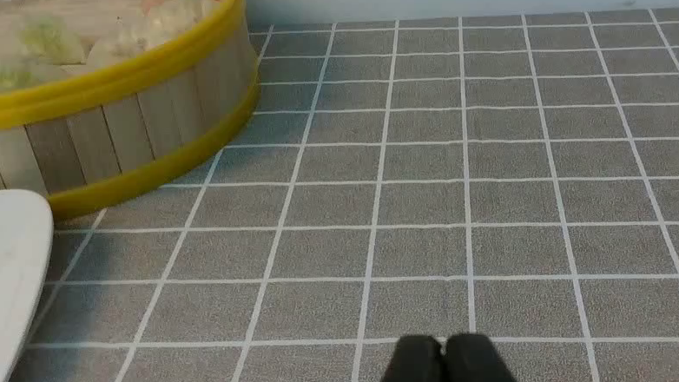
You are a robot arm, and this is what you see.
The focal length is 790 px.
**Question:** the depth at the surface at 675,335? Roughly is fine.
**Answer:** 12in

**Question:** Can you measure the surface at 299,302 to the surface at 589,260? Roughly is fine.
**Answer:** 5in

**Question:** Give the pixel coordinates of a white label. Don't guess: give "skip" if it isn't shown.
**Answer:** skip

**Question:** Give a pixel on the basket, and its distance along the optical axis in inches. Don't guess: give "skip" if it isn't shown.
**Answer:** 104,134, 16in

